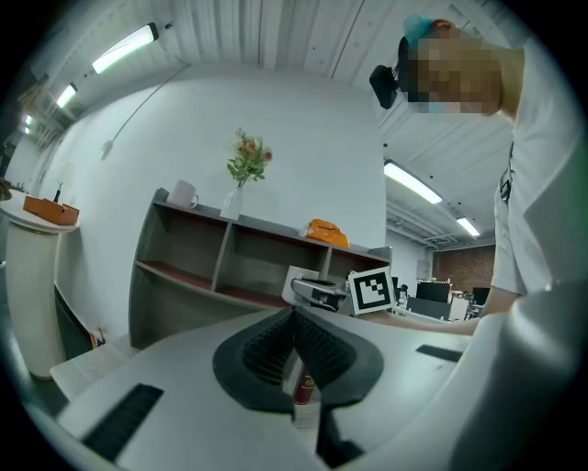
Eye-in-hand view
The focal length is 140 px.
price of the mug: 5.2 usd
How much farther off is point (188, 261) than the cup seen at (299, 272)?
Depth difference is 5.3in.
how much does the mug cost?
5.2 usd
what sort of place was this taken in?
it looks like an indoor workspace or office with white walls and strip lights on the ceiling.
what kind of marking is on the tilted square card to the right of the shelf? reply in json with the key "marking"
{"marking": "black and white blocky marker pattern"}
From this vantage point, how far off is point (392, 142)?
I'd say 54.5in.
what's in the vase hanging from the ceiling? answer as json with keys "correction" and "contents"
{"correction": "the vase isn't hanging from the ceiling, it's standing on top of the shelf", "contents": "flowers with green leaves"}
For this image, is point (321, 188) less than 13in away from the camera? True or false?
false
